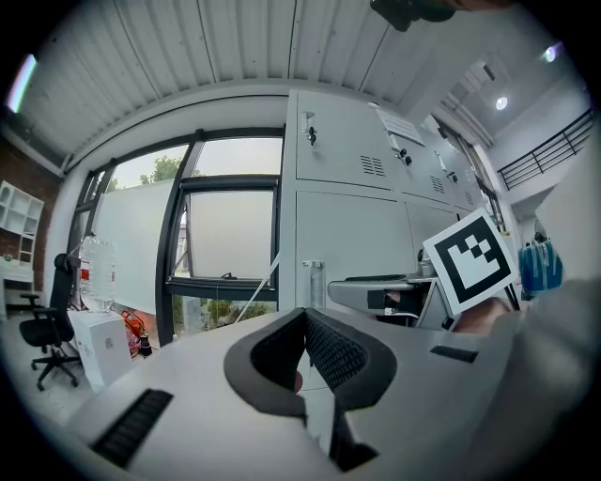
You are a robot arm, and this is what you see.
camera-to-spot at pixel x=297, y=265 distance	10 inches.
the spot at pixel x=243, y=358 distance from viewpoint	2 inches.
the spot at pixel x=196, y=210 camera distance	42 inches.
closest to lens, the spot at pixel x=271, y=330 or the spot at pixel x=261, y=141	The spot at pixel x=271, y=330.
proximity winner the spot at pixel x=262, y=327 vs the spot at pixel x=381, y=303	The spot at pixel x=262, y=327.
